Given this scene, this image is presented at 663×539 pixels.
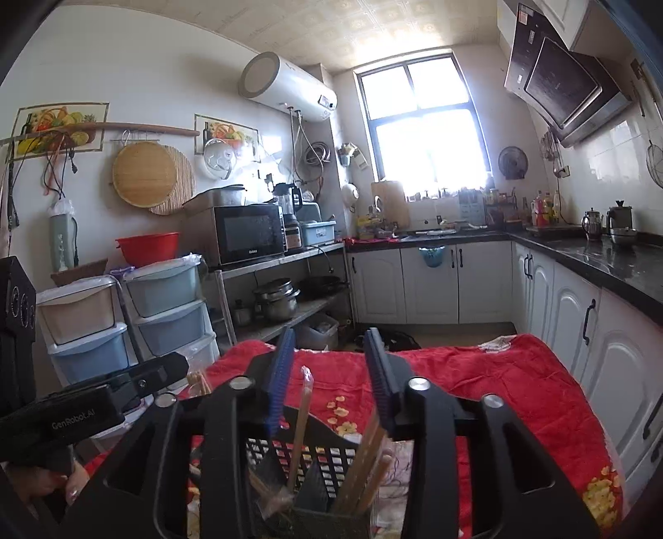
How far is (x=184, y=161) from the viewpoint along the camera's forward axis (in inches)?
45.79

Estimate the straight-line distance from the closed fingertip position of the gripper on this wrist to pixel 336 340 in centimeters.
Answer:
166.0

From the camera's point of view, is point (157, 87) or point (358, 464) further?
point (157, 87)

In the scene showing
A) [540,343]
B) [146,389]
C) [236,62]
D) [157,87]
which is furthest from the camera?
[236,62]

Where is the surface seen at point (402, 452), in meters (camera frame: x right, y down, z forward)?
(0.099, 0.241, 0.269)

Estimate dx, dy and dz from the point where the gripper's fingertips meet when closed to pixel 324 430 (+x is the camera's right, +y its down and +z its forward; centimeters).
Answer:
(-0.5, 10.1, 6.2)

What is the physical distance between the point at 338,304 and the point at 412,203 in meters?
1.156

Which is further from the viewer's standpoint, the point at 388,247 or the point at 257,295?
the point at 388,247

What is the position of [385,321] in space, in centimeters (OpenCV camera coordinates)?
(44.9, 39.1, 198.6)

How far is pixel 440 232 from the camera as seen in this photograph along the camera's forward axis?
1.810m

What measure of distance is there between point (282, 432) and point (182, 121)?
1.636 meters

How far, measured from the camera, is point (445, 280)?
1.675 m

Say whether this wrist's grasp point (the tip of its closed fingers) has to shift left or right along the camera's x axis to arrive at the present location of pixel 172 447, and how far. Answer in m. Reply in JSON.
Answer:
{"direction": "left", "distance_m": 0.046}

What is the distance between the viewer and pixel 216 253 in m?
1.017

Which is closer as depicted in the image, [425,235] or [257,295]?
[257,295]

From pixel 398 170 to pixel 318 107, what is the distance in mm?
980

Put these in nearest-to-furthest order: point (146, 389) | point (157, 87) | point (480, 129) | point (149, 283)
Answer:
point (146, 389) → point (149, 283) → point (157, 87) → point (480, 129)

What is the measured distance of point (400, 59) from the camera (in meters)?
1.925

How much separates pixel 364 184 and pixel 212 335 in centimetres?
197.8

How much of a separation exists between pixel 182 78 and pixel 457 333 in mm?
2636

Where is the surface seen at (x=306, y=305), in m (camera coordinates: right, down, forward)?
(-0.144, 0.213, 1.633)

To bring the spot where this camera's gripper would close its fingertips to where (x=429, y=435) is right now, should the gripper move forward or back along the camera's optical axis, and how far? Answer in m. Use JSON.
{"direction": "back", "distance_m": 0.076}

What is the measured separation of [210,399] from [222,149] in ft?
5.363

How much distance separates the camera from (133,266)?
0.767 m

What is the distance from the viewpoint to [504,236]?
1.404 m

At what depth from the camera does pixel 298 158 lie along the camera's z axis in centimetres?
208.8

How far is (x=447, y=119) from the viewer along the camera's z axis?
1.935 meters
